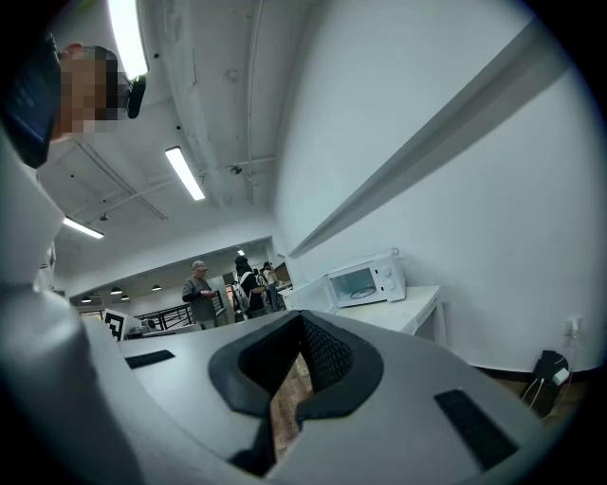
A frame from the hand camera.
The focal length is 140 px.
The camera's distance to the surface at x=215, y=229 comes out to 3.39 metres.
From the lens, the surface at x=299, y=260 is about 3.34 metres away.
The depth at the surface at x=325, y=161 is 1.12 metres.
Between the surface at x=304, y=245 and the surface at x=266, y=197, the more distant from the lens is the surface at x=266, y=197.
